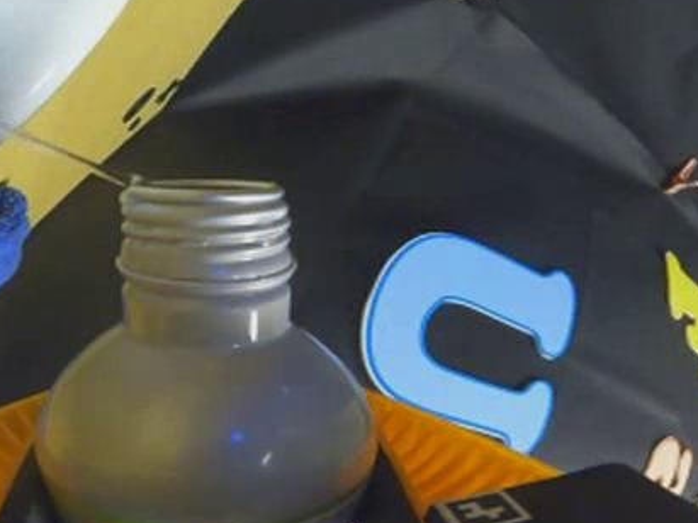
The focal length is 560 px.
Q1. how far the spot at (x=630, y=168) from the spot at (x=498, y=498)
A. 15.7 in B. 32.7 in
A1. B. 32.7 in

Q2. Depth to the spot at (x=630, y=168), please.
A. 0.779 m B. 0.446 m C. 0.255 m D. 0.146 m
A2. A. 0.779 m

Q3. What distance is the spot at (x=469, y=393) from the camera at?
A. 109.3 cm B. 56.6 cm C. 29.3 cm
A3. B. 56.6 cm

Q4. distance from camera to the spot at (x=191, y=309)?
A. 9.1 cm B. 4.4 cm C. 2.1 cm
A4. A. 9.1 cm

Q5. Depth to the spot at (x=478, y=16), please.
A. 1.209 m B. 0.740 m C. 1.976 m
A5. B. 0.740 m

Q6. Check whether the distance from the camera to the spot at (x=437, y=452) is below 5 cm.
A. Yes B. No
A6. B. No

